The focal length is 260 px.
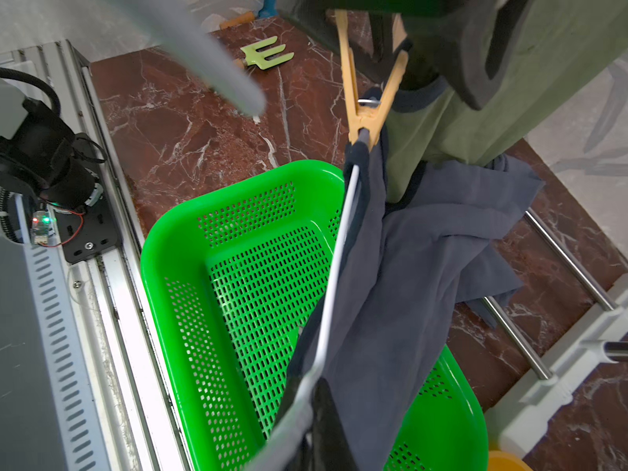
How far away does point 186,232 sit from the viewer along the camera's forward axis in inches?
12.52

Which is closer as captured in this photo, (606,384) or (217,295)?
(217,295)

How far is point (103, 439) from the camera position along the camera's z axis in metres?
0.299

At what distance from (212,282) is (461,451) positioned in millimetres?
339

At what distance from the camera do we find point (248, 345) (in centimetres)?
34.7

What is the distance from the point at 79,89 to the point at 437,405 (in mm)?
712

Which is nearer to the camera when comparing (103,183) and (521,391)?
(521,391)

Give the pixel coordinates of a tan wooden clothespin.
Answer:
[366, 102]

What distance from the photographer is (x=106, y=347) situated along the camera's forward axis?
326mm

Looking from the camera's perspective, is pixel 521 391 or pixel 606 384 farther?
pixel 606 384

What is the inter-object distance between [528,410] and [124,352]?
51.1 centimetres

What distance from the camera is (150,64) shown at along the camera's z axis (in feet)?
1.609

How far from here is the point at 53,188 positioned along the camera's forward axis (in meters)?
0.326

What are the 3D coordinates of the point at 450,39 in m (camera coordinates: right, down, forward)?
(0.042, -0.057, 0.084)

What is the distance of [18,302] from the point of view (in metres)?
0.332

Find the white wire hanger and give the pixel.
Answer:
(335,265)

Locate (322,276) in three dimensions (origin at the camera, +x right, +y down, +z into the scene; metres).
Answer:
(0.012, 0.057, 0.391)

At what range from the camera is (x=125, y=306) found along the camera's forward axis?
35.0 centimetres

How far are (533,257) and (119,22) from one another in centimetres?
86.1
